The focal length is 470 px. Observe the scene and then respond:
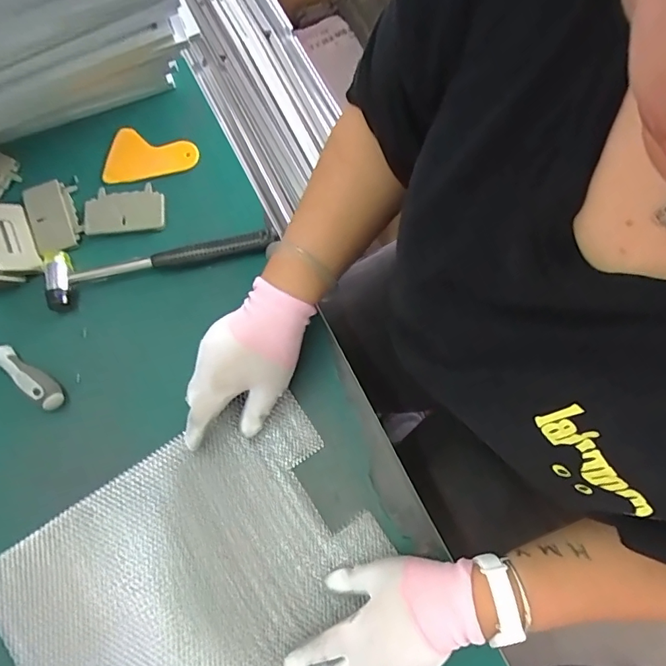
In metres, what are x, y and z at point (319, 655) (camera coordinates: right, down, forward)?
(-0.010, 0.263, 0.365)

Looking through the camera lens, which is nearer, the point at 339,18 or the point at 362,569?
the point at 362,569

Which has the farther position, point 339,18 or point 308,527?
point 339,18

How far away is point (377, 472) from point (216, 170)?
20.74 inches

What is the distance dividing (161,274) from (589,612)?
509 mm

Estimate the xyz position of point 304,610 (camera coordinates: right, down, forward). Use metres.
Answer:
(-0.025, 0.252, 0.410)

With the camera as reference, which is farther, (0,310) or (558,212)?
(0,310)

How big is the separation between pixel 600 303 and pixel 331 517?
312mm

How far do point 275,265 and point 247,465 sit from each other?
0.193m

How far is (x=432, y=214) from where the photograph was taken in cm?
31.2

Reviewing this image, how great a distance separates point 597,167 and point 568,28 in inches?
2.37

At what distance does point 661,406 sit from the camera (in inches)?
8.30

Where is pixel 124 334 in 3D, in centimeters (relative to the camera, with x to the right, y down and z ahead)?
(-21.8, 0.4, 51.6)

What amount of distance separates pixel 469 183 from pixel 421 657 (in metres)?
0.350

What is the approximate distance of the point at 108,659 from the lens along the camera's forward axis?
414 millimetres

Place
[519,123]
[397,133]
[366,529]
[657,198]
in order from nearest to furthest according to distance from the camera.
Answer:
[657,198], [519,123], [397,133], [366,529]

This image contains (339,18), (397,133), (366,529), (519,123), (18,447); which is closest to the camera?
(519,123)

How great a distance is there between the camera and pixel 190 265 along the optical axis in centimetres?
52.2

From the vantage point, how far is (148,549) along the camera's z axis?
440 mm

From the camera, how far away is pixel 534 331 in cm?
26.3

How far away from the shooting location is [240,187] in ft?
2.612

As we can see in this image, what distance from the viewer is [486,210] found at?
273 mm

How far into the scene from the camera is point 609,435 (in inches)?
9.30
